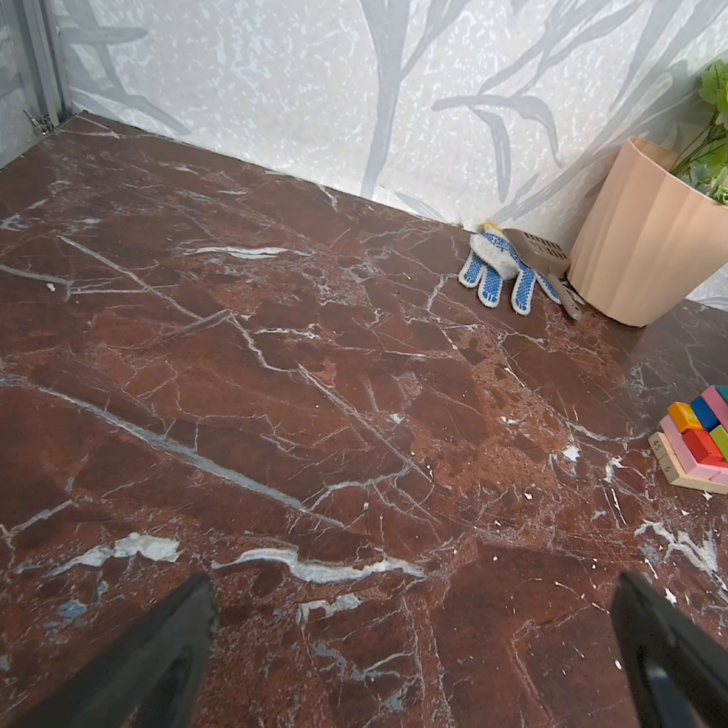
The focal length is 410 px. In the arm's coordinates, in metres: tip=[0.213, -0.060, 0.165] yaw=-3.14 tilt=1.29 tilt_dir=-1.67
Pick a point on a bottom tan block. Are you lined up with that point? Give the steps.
Bottom tan block: pixel (666, 459)
Spot straight below the gripper: (296, 717)
Gap right in the image: about 0.330 m
Gap up in the image: about 0.200 m
Image right, in the arm's axes = (cos(yaw), sin(yaw)) = (cos(-3.14), sin(-3.14)) = (-1.000, -0.002)
Image up, in the arm's axes = (-sin(yaw), cos(yaw)) = (0.002, -1.000)
Move = gap right * image right + gap up * image up = 0.330 * (-1.000, -0.002) + 0.200 * (0.002, -1.000) = (-0.330, -0.201) m
Target = tip + move = (0.213, -0.060) + (-0.330, -0.201) = (-0.117, -0.261) m
Distance to move = sqrt((-0.330)^2 + (-0.201)^2) = 0.386 m
Lined up (within 0.02 m)? 0.386 >= 0.02, so no
